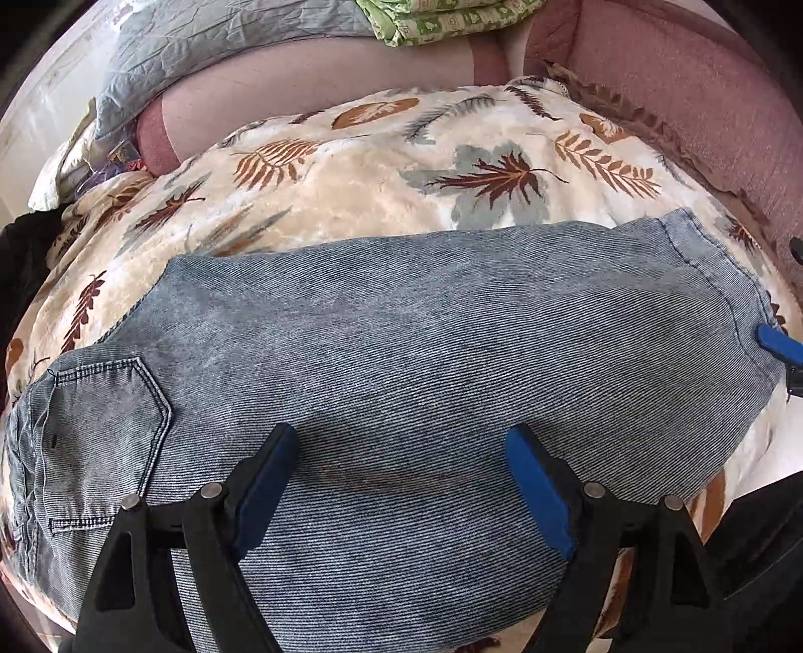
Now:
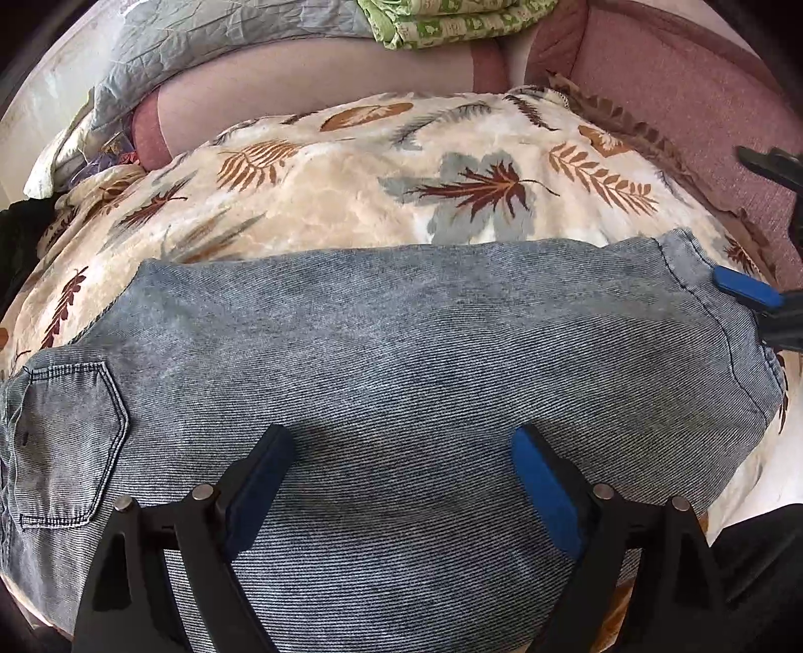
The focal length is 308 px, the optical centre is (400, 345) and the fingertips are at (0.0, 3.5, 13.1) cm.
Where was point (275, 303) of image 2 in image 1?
[316, 290]
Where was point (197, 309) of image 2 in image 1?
[235, 300]
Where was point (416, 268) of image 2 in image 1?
[449, 253]
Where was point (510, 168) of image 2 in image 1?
[520, 158]
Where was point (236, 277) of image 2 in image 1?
[275, 267]
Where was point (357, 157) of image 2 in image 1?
[376, 152]
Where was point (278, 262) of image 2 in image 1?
[317, 251]
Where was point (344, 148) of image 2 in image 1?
[362, 144]
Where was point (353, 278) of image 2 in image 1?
[391, 263]
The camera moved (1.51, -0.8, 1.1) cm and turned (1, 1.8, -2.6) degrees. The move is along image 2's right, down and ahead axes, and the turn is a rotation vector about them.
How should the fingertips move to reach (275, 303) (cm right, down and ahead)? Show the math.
Same point in image 1: (316, 290)
Lens distortion: too large to triangulate
Estimated depth ≈ 14.4 cm
Right of the camera ≈ -6.2 cm
Down from the camera ≈ -2.1 cm
Offset = (right, down, depth) - fingertips = (-6.2, -2.1, 14.4) - (0.0, 3.5, 13.1) = (-6.2, -5.6, 1.3) cm
Is that point where the fingertips would close? no
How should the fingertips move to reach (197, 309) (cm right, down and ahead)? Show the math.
Same point in image 1: (235, 300)
Lens distortion: too large to triangulate
Estimated depth ≈ 14.3 cm
Right of the camera ≈ -11.2 cm
Down from the camera ≈ -2.0 cm
Offset = (right, down, depth) - fingertips = (-11.2, -2.0, 14.3) - (0.0, 3.5, 13.1) = (-11.2, -5.5, 1.2) cm
Is that point where the fingertips would close? no
